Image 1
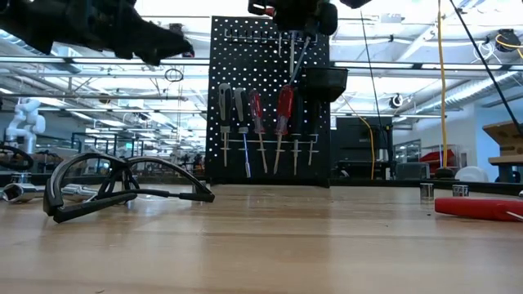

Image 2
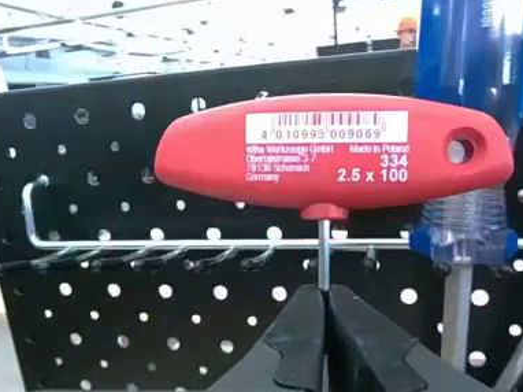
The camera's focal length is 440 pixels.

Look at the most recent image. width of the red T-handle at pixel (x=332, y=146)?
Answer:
about 2.6 cm
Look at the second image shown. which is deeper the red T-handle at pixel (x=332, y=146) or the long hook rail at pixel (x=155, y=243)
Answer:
the long hook rail
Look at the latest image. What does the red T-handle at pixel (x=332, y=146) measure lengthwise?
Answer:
about 7.6 cm
